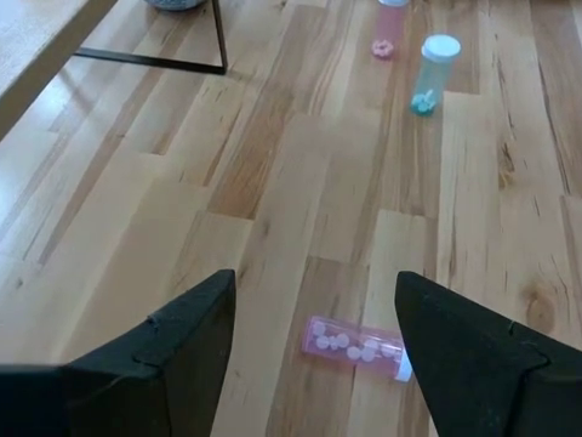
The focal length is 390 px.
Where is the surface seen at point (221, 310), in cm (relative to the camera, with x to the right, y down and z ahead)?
(-1.5, 2.0, 8.5)

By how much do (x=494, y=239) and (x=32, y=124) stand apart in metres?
0.397

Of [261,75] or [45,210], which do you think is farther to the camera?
[261,75]

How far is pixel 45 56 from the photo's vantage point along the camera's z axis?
0.549ft

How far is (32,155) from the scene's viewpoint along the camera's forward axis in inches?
12.97

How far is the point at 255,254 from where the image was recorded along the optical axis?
0.277m

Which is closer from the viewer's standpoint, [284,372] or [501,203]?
[284,372]

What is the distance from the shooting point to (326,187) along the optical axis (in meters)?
0.307

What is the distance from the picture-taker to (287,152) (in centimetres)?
32.7

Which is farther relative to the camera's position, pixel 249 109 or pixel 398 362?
pixel 249 109

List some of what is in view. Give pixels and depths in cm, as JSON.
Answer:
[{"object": "pink bottle", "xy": [355, 345], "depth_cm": 23.9}]

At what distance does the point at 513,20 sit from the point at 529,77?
95 mm

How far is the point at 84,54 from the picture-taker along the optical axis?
401 millimetres

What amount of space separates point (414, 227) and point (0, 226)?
0.309 meters

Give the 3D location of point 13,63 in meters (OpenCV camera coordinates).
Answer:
(-0.115, -0.064, 0.161)

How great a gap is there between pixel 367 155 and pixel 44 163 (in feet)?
0.886

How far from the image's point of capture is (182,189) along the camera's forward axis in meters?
0.308

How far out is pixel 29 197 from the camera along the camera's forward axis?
306mm
